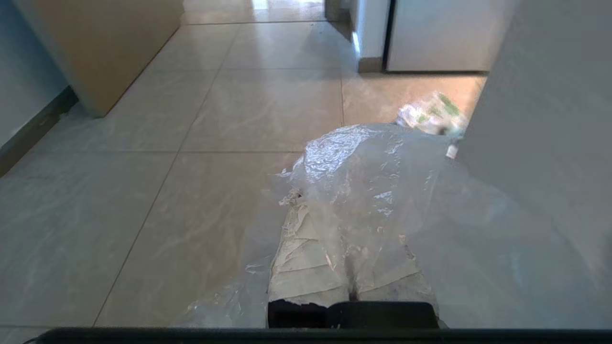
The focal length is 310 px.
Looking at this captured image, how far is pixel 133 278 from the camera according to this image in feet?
2.617

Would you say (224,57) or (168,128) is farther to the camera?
(224,57)

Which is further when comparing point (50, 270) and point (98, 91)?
point (98, 91)

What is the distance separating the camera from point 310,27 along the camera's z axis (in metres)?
1.901

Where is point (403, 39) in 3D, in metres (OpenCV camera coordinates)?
(0.420, -0.581, 1.331)

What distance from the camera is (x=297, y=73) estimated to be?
4.922 ft

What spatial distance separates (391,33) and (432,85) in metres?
0.295

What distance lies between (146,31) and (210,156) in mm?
986

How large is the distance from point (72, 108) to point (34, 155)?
307 millimetres

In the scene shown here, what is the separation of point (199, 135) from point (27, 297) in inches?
27.08

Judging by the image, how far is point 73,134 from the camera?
4.059 feet

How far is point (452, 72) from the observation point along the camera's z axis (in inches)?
56.64

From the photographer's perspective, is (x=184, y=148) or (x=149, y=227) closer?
(x=149, y=227)

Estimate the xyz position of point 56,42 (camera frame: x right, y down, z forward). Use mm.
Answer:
(-878, -461, 1071)

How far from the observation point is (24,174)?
3.551 ft

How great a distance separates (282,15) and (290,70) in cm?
76.1

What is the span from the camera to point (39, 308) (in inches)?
29.65

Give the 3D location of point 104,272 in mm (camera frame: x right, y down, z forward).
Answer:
(-538, 263, 814)

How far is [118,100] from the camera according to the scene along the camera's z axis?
139.3cm

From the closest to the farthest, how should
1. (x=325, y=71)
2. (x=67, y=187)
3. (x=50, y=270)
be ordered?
(x=50, y=270), (x=67, y=187), (x=325, y=71)

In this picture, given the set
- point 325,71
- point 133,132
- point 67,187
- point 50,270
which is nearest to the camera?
point 50,270

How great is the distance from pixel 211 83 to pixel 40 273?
99.2cm

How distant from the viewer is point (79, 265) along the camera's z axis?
0.830 meters
